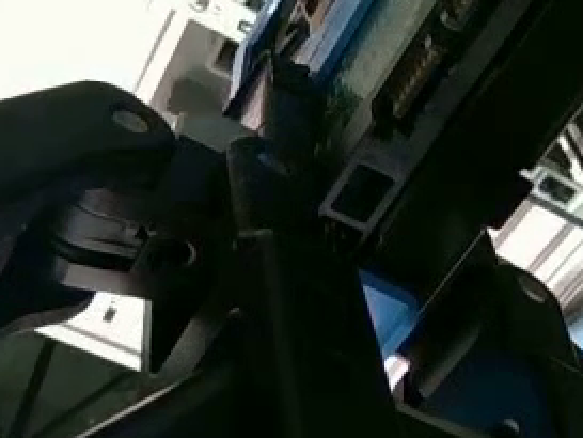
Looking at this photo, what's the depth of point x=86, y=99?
About 10.8 centimeters
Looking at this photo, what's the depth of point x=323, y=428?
About 7.4 centimeters
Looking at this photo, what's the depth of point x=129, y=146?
About 10.5 centimeters
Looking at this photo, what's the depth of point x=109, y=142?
About 10.4 centimeters
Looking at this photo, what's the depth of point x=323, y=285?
About 9.3 centimeters
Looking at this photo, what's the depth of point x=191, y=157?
About 11.6 centimeters
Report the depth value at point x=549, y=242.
About 66.3 centimeters
